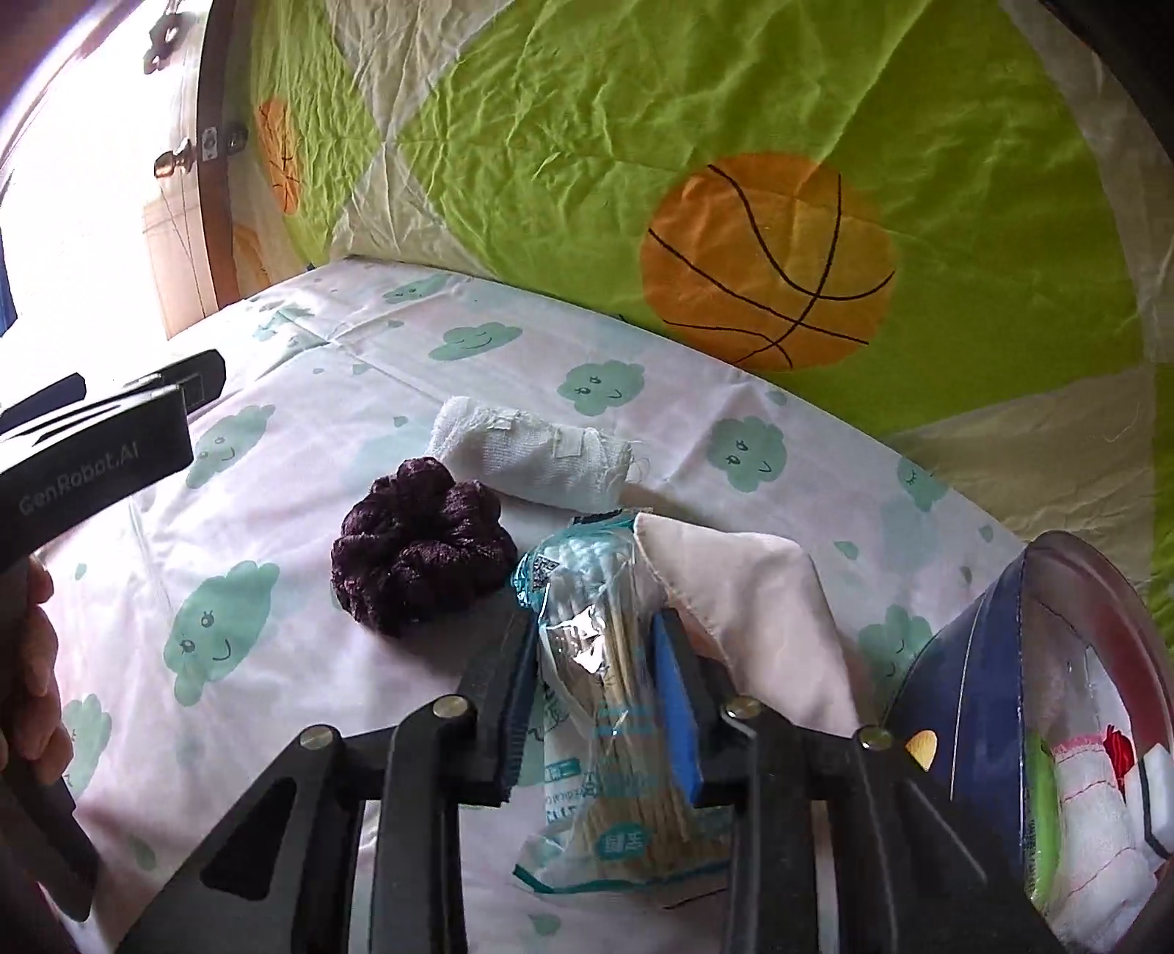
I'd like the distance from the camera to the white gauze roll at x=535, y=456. 16.5 centimetres
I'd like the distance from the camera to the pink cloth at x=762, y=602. 11.5 centimetres
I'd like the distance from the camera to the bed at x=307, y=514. 16.3 centimetres
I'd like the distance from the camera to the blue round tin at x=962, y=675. 9.7 centimetres
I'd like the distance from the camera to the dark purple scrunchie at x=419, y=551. 12.8 centimetres
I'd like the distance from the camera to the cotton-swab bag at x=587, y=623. 11.0 centimetres
